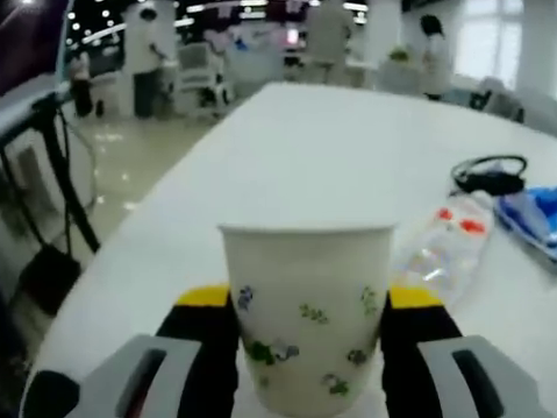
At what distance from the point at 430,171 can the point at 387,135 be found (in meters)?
0.154

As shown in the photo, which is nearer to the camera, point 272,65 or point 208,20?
point 272,65

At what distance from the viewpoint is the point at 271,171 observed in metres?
0.316

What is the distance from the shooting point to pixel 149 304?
6.13 inches

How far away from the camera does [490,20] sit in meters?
1.801

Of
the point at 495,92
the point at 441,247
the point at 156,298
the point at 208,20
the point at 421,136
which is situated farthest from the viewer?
the point at 208,20

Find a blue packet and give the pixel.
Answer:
(542,217)

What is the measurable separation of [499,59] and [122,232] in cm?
415.0

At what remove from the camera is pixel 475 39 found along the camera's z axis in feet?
7.553

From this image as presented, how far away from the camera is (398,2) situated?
363.6 centimetres

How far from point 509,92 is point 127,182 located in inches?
136.98

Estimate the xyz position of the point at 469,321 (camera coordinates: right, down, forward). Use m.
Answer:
(0.137, 0.091, 0.130)

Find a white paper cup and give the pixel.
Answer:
(307, 317)

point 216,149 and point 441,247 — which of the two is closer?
point 441,247

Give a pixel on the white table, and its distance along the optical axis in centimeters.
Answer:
[322,164], 33.2 centimeters

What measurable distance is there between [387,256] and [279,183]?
0.220 metres

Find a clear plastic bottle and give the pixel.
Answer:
(447, 243)

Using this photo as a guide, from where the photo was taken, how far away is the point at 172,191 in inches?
10.88

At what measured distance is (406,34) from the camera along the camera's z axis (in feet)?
14.230

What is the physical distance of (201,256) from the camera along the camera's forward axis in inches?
7.81

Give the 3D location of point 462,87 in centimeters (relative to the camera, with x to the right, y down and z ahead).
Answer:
(212.8, -138.0, 203.9)
